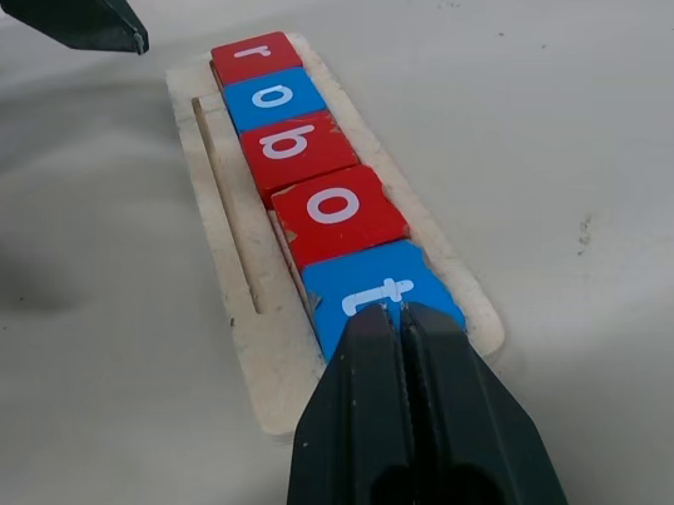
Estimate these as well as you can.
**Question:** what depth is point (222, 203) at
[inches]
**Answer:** ~6.1 inches.

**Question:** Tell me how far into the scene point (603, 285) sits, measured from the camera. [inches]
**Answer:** ~5.0 inches.

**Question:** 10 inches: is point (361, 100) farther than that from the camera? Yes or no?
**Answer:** No.

